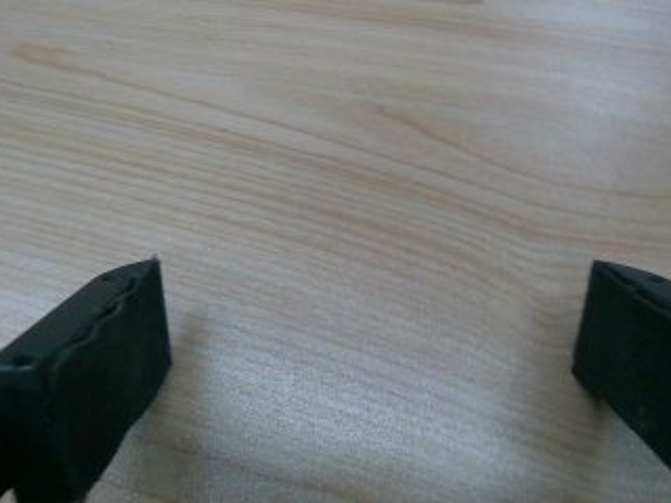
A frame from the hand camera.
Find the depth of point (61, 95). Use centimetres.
13.4 centimetres
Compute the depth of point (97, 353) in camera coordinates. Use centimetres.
6.6 centimetres
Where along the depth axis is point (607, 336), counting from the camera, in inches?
3.1 inches
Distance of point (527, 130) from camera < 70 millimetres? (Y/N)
N
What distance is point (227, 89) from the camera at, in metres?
0.135 metres
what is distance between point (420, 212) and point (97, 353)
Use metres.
0.079 metres
